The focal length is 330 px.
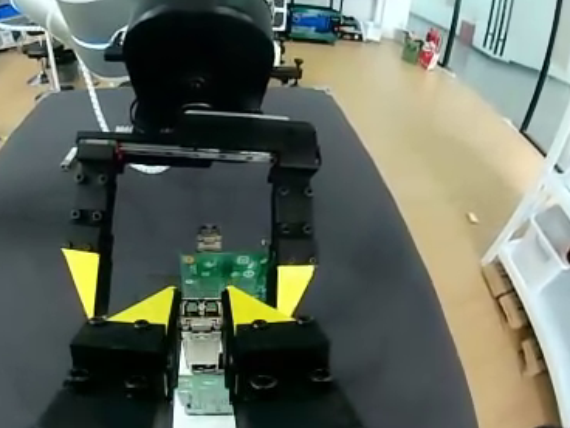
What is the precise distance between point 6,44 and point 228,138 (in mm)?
4839

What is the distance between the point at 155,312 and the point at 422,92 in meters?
3.223

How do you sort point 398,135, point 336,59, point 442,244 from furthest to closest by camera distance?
point 336,59
point 398,135
point 442,244

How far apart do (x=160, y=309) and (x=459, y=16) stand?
15.212 feet

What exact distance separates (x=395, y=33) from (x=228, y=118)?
4819 millimetres

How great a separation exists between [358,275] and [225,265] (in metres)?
0.222

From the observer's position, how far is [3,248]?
29.9 cm

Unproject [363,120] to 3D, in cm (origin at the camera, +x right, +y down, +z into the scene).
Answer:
(57.1, -63.7, 220.5)

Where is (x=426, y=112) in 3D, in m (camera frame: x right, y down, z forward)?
(1.228, -0.791, 2.482)

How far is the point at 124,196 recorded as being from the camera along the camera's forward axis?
0.406 meters

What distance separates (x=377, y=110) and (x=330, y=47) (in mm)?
1453

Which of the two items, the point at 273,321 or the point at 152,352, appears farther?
the point at 273,321

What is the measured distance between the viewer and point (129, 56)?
0.370 feet

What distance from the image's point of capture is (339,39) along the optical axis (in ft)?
11.855

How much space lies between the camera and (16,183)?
37.8cm

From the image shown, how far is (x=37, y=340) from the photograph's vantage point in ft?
0.795

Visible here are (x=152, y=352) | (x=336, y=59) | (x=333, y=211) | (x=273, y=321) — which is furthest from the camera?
(x=336, y=59)

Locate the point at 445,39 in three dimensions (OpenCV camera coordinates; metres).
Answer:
(2.271, -2.152, 3.531)

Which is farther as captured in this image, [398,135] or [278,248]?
[398,135]

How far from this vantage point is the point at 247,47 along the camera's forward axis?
11.8 centimetres

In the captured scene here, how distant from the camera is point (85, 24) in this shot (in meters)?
0.218

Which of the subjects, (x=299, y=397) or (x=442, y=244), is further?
(x=442, y=244)

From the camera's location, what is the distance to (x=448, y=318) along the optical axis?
1.179 m
